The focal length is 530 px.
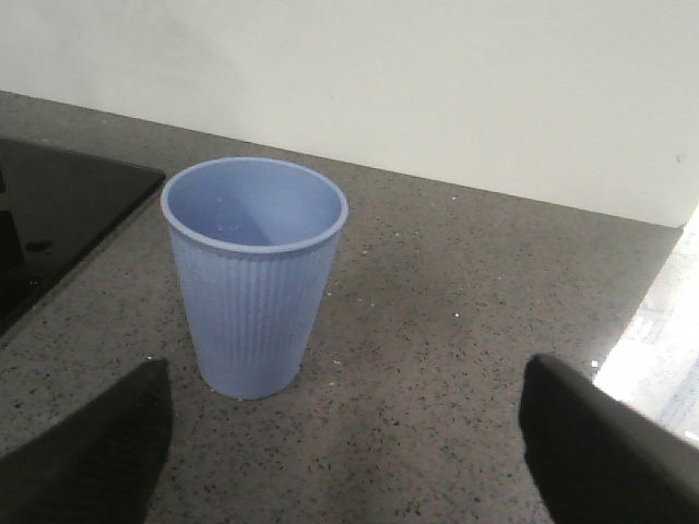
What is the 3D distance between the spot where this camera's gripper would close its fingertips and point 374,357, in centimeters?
20.7

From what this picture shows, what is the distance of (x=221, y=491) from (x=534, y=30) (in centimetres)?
41.5

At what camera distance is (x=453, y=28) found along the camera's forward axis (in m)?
0.459

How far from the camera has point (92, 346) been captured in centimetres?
29.8

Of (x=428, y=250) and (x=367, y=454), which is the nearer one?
(x=367, y=454)

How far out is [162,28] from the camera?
496 millimetres

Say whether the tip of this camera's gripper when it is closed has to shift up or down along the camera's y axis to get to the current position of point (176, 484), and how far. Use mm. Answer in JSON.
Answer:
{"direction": "down", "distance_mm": 73}

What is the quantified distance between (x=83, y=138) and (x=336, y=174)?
0.235m

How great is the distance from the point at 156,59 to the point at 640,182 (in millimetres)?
467

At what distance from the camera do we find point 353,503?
24.5cm

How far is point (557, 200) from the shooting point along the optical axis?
0.520 meters

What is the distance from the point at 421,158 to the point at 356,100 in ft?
0.274

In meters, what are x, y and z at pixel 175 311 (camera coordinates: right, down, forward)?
(-0.110, 0.038, 0.330)

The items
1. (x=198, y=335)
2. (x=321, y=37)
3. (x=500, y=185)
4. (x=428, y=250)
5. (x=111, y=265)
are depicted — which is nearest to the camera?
(x=198, y=335)

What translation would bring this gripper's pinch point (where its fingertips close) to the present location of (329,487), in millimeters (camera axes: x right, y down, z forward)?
(-12, 78, 133)

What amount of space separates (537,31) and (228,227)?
32.9cm

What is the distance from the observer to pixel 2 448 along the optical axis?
9.60 inches

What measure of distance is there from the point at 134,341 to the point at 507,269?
0.271m

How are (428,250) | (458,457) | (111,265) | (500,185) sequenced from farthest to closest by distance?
(500,185) > (428,250) > (111,265) > (458,457)

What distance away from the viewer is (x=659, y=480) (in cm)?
7.0

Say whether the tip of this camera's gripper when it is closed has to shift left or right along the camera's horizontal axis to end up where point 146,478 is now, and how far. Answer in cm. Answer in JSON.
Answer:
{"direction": "left", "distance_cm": 3.9}

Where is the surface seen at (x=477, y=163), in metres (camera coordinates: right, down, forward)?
(0.120, -0.084, 0.516)

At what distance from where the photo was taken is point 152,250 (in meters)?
0.378

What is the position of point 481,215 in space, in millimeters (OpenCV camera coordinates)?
(115, -32, 480)

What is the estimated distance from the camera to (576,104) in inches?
18.66

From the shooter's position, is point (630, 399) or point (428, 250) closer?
point (630, 399)

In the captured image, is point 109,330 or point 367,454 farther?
point 109,330
